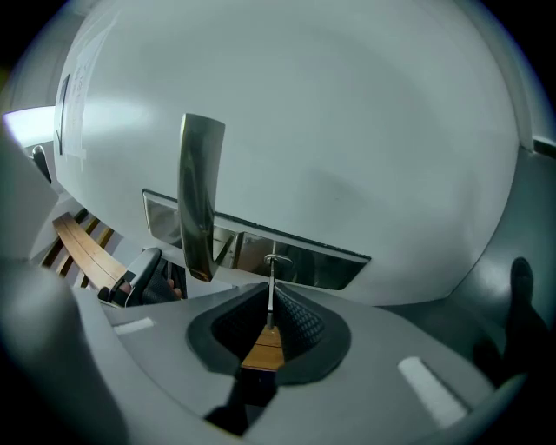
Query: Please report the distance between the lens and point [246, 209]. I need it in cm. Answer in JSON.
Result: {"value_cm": 13.6}
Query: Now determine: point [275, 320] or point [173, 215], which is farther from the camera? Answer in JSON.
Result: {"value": "point [173, 215]"}
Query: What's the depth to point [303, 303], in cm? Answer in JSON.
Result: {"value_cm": 7.1}
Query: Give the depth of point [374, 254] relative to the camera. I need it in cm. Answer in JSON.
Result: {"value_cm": 15.7}
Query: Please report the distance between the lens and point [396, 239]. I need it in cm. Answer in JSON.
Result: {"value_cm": 14.4}
